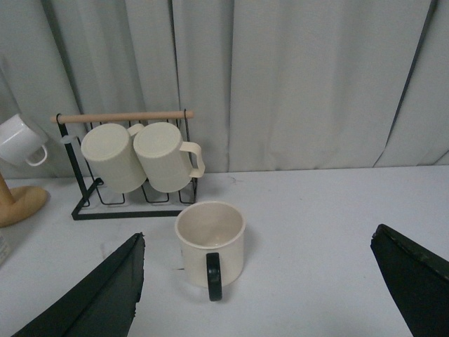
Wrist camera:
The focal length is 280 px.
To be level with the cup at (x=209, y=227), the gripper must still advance ten inches.
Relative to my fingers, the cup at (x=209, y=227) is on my left.
